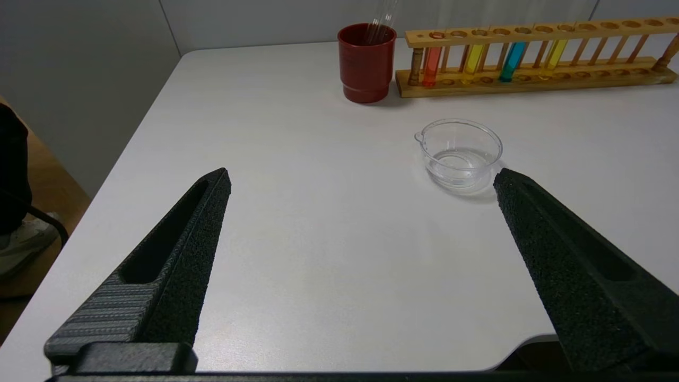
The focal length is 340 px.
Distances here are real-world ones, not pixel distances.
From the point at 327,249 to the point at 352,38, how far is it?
32.2 cm

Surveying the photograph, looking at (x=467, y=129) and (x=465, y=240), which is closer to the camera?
(x=465, y=240)

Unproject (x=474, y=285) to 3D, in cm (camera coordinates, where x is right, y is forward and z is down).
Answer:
(12.0, 29.6, 8.4)

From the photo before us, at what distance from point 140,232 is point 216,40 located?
46.3 centimetres

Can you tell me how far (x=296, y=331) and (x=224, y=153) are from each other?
26.0cm

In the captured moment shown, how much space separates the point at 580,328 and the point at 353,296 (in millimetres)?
229

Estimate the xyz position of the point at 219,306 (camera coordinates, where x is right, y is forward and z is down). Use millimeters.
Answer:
(-101, 295, 102)

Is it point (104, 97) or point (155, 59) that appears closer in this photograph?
point (155, 59)

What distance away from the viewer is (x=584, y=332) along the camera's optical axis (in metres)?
0.077

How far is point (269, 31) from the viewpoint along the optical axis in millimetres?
660

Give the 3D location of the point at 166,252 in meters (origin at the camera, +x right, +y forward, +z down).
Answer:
(-0.042, 0.084, 0.016)

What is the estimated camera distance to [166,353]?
61 millimetres

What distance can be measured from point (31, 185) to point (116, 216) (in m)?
1.772

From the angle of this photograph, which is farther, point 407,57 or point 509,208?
point 407,57

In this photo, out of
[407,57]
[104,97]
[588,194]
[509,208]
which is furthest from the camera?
[104,97]

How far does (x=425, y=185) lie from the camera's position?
38.4 centimetres

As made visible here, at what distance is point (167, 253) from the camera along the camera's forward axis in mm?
84

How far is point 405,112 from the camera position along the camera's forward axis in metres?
0.482

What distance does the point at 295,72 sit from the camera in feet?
1.894

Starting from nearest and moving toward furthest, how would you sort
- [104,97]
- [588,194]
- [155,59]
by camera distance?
[588,194] → [155,59] → [104,97]

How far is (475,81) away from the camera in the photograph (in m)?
0.507

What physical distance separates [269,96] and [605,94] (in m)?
0.497

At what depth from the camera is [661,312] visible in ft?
0.219
